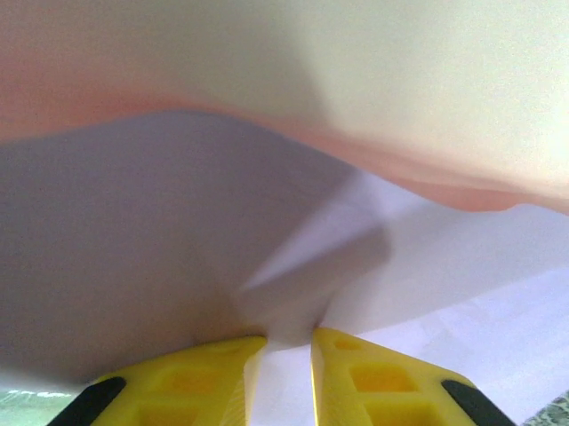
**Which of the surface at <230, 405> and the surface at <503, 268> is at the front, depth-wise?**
The surface at <230, 405>.

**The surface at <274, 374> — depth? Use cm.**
About 9.4 cm.

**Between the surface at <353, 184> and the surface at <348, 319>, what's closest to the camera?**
The surface at <353, 184>.

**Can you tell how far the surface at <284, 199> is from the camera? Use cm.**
About 6.9 cm.

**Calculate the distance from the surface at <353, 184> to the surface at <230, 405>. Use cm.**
About 4.8 cm.

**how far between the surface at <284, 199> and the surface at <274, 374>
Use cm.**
About 5.3 cm.

